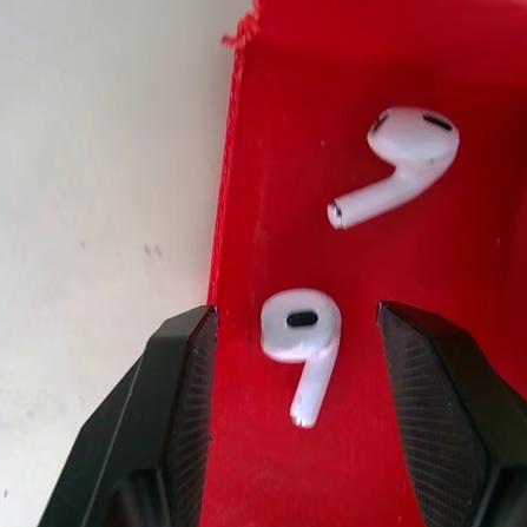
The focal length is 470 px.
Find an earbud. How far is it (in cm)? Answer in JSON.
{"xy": [415, 139], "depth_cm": 10.5}
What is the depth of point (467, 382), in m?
0.066
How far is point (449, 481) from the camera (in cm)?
6.6
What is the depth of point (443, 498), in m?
0.068
